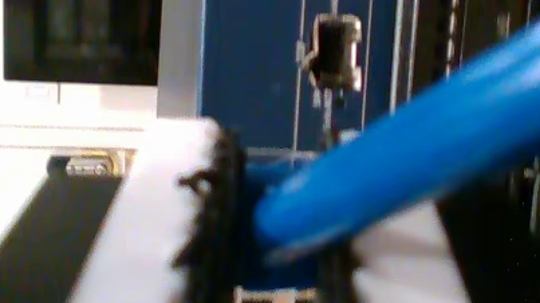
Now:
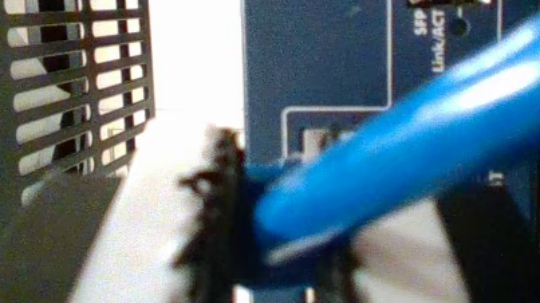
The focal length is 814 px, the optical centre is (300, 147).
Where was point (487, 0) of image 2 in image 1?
[358, 86]
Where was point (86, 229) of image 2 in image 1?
on the gripper
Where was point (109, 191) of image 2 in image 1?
on the gripper
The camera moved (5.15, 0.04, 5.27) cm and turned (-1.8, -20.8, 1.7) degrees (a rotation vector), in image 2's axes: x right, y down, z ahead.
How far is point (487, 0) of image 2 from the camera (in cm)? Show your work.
In image 1: (358, 86)
Lens distortion: small
Corrected for the turn = (358, 86) rotated by (1.8, 20.8, -1.7) degrees = (676, 46)
Shift in x = 676 - 487 = 189 px
Pixels from centre = 676 - 300 = 376 px
Depth = (focal length * move right - pixels from centre * move ahead) / shift = (814 * 5.15 - 376 * 5.27) / 189 = (4192.1 - 1981.52) / 189 = 2210.58 / 189 = 11.7 cm
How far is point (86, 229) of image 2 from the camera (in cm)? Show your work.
In image 1: it moves with the camera, so can't triangulate
Estimated depth ≈ 8.0 cm
